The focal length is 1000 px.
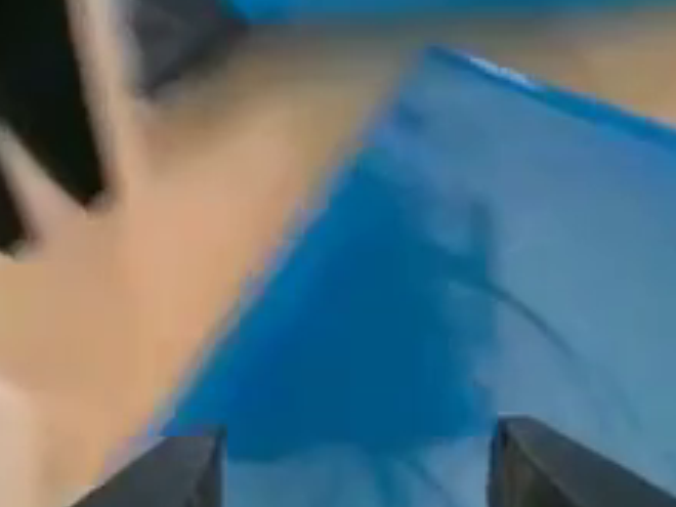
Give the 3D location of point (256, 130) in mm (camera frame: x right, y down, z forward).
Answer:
(-26, -37, 308)

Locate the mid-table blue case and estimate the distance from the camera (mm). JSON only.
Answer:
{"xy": [591, 364], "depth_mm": 216}

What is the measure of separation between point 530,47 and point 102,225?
0.146 meters

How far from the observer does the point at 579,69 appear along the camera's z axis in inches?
10.18

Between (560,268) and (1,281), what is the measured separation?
0.200 meters

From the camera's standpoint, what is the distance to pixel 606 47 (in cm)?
25.7

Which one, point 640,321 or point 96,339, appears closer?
point 640,321

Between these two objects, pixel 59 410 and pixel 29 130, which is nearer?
pixel 29 130

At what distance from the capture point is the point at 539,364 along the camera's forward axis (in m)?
0.221

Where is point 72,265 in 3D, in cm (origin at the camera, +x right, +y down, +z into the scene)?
(-8.8, 0.4, 32.2)

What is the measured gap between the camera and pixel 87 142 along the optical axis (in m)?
0.250

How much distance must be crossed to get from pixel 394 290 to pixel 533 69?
70 millimetres

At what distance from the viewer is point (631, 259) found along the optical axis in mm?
220

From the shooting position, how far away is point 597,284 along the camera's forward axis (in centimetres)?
22.2

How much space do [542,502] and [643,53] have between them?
178 mm

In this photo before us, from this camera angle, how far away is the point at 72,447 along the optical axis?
0.284m

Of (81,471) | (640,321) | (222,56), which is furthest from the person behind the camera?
(222,56)

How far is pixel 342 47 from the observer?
305mm
